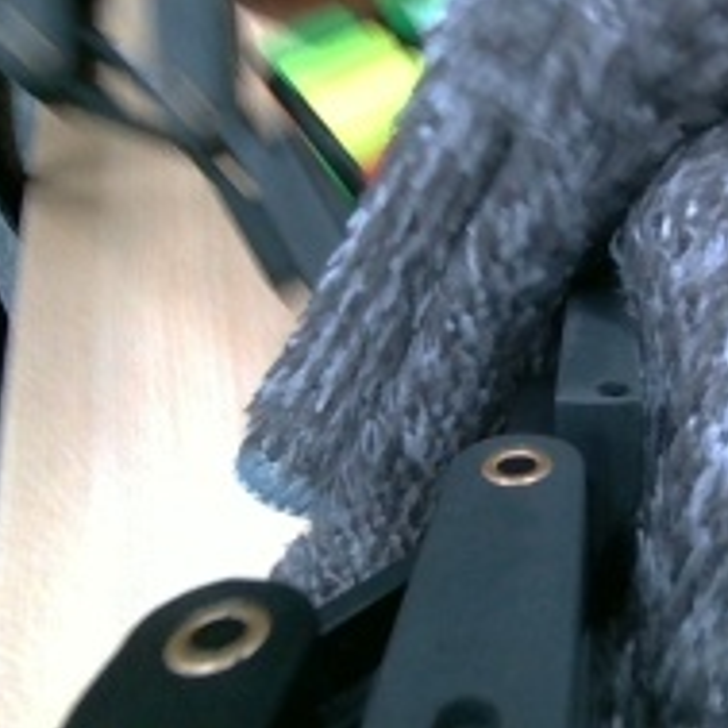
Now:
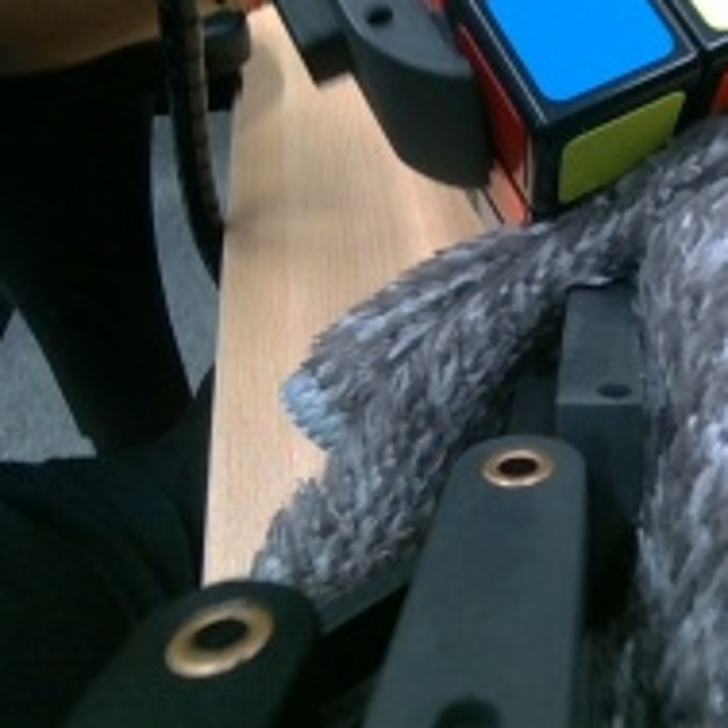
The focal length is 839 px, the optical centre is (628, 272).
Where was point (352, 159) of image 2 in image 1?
hidden
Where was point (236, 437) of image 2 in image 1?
[31, 416]
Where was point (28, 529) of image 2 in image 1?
out of view
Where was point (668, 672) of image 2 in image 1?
on the gripper
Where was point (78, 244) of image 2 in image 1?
out of view
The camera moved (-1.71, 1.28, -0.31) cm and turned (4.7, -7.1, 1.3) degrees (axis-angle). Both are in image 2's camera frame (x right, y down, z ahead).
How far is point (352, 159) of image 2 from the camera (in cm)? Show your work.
Same point in image 1: hidden, so can't triangulate
Depth ≈ 33.0 cm
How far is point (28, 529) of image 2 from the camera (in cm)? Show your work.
Same point in image 1: out of view, so can't triangulate
Depth ≈ 26.2 cm
